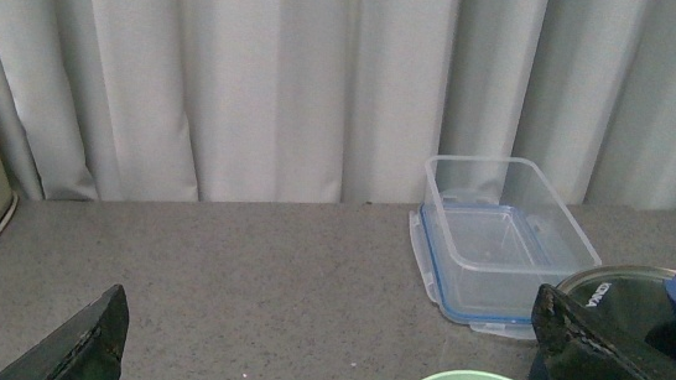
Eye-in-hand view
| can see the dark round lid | yes |
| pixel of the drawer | not in this picture |
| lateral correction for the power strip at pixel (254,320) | not in this picture |
